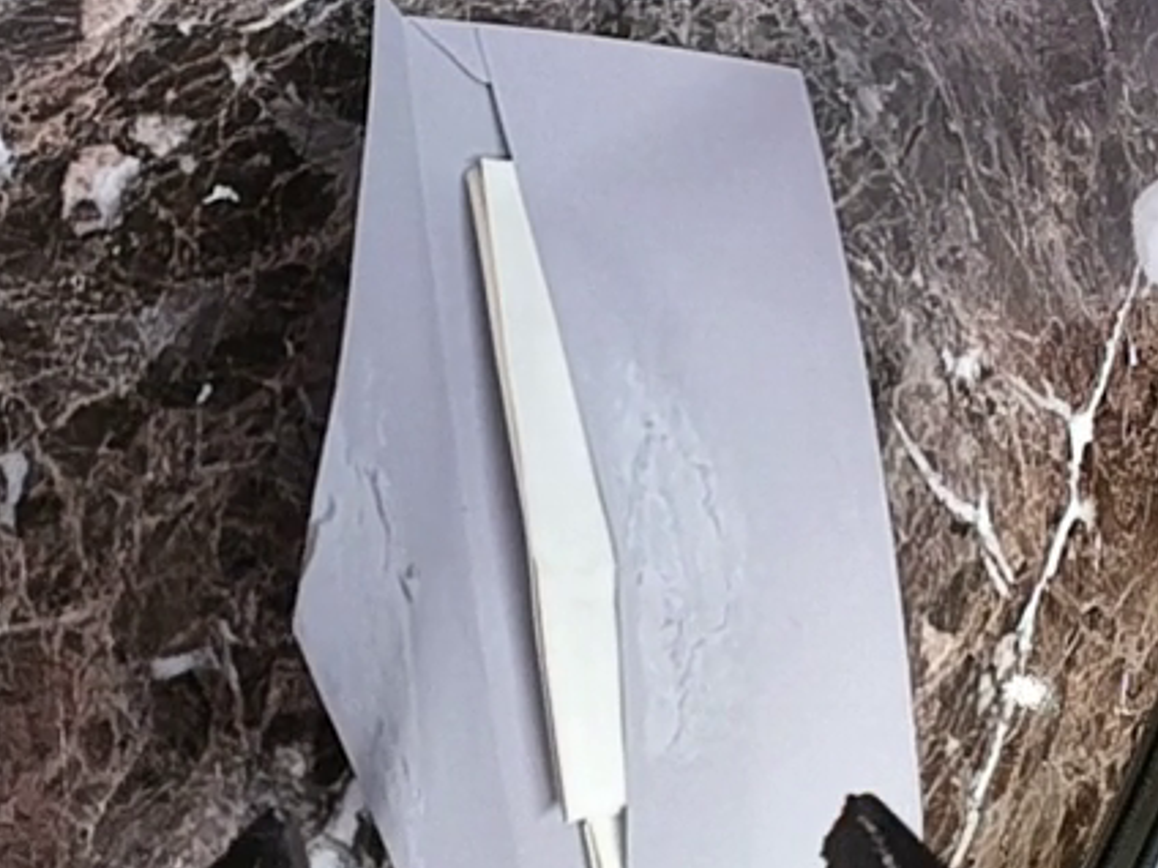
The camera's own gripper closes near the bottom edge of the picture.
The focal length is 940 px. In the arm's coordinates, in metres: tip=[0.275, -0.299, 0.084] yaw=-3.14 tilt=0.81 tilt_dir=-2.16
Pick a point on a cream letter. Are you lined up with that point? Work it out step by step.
Cream letter: at (553, 517)
Going straight down, the gripper lands at: (369, 747)
Offset right in the picture: about 0.035 m
Offset up in the picture: about 0.042 m
Picture right, in the arm's axes = (cos(yaw), sin(yaw)) = (cos(-3.14), sin(-3.14)) = (-1.000, -0.002)
Picture up, in the arm's axes = (-sin(yaw), cos(yaw)) = (0.002, -1.000)
Move = offset right * picture right + offset up * picture up = 0.035 * (-1.000, -0.002) + 0.042 * (0.002, -1.000) = (-0.035, -0.042) m
New position = tip + move = (0.275, -0.299) + (-0.035, -0.042) = (0.240, -0.341) m
Distance to move = sqrt((-0.035)^2 + (-0.042)^2) = 0.055 m
Lined up (within 0.02 m)? 0.055 >= 0.02, so no
